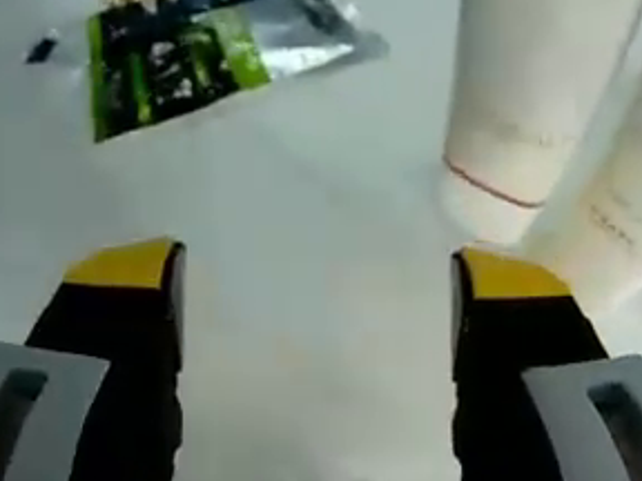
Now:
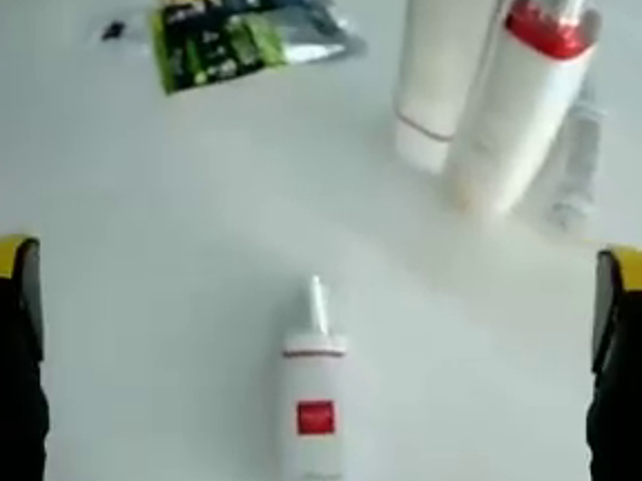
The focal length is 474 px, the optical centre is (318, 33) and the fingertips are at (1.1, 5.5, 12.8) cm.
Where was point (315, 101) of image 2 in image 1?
[313, 137]
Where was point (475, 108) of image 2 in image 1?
[600, 146]
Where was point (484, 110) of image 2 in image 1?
[618, 150]
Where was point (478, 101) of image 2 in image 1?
[607, 134]
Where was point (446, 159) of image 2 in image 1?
[531, 231]
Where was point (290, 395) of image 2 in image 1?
out of view
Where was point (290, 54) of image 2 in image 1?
[273, 65]
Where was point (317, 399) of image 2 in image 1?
out of view
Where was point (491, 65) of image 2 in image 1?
[641, 71]
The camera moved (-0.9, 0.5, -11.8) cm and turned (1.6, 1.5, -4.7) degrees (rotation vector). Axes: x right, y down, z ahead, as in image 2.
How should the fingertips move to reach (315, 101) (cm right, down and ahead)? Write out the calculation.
In image 1: (313, 137)
Lens distortion: small
With the camera's turn undone = (313, 137) rotated by (-1.6, -1.5, 4.7) degrees = (291, 150)
Parallax in y = 150 − 101 = 49 px
Pixels from centre = 150 − 33 = 117 px
Depth = (focal length × move down − pixels from centre × move ahead) / parallax = (474 × 0.5 − 117 × (-11.8)) / 49 = (237 − (-1380.6)) / 49 = 1617.6 / 49 = 33.0 cm
Right of the camera = (x − centre x) × depth / focal length = (315 − 318) × 33.0 / 474 = -0.2 cm
Down from the camera = (y − centre y) × depth / focal length = (101 − 33) × 33.0 / 474 = 4.7 cm
Offset = (right, down, depth) − fingertips = (-0.2, 4.7, 33.0) − (1.1, 5.5, 12.8) = (-1.3, -0.8, 20.2) cm
Between the fingers? no
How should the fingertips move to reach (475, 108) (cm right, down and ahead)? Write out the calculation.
In image 1: (600, 146)
Lens distortion: too large to triangulate
Depth by eye ≈ 22.4 cm
Right of the camera ≈ 7.8 cm
Down from the camera ≈ 3.7 cm
Offset = (right, down, depth) − fingertips = (7.8, 3.7, 22.4) − (1.1, 5.5, 12.8) = (6.7, -1.8, 9.6) cm
Between the fingers? no
